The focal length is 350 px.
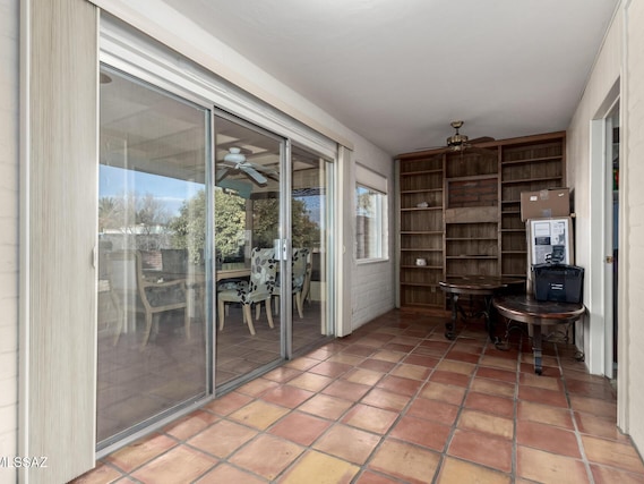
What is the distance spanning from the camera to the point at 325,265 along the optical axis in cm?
418

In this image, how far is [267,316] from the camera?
3.29 meters

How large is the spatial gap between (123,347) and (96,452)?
536 millimetres

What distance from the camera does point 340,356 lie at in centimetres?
356

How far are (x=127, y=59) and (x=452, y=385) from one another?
3.17m

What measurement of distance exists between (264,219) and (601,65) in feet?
9.51

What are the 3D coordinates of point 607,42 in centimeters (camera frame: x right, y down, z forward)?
(199, -139, 251)

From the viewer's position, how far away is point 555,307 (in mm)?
3275

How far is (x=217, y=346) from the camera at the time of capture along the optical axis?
2.65 meters

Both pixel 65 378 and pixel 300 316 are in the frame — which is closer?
pixel 65 378

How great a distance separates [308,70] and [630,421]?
3231 mm

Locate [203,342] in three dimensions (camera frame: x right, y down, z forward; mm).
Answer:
(-847, 716, 2473)

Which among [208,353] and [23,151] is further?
[208,353]

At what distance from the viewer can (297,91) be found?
3385 mm

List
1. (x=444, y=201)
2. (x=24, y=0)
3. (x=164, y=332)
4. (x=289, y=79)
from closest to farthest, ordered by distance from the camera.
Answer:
(x=24, y=0)
(x=164, y=332)
(x=289, y=79)
(x=444, y=201)

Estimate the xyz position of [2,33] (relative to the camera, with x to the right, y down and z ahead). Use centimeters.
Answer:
(-135, -88, 144)

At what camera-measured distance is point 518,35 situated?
8.19 feet

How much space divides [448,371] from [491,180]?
3.43 metres

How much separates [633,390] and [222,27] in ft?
10.9

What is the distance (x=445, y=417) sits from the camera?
7.61ft

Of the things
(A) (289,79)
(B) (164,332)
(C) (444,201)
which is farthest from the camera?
(C) (444,201)

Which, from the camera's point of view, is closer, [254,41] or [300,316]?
[254,41]

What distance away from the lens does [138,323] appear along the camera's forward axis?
208 cm
